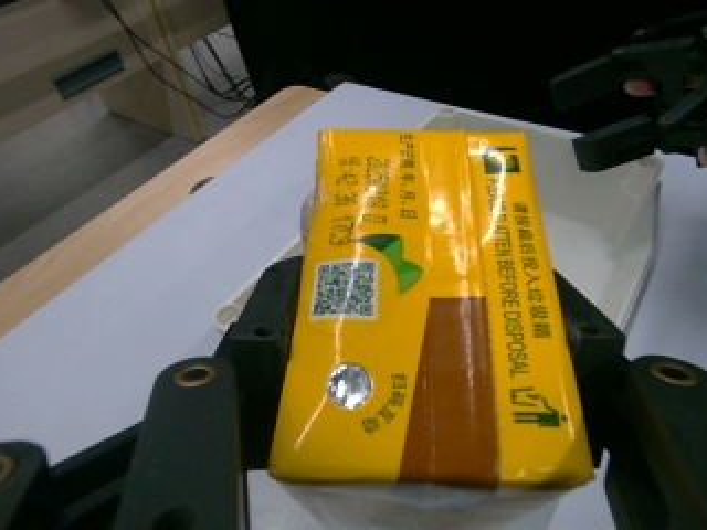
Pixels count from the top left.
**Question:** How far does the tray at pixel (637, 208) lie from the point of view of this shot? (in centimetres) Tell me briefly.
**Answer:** 36.0 centimetres.

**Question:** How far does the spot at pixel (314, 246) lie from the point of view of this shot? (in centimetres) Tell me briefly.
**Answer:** 8.5 centimetres.

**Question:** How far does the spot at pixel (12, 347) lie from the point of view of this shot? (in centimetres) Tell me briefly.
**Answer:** 39.1 centimetres.

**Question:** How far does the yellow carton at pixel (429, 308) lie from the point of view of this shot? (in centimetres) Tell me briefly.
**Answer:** 7.8 centimetres.

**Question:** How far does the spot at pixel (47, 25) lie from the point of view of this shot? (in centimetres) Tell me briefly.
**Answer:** 120.5 centimetres.

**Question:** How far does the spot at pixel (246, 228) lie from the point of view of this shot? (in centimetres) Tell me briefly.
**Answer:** 46.5 centimetres.

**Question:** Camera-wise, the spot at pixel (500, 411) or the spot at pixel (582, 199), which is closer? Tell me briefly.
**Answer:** The spot at pixel (500, 411), it seems.

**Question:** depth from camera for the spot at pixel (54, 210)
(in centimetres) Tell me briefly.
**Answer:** Looks like 149.2 centimetres.

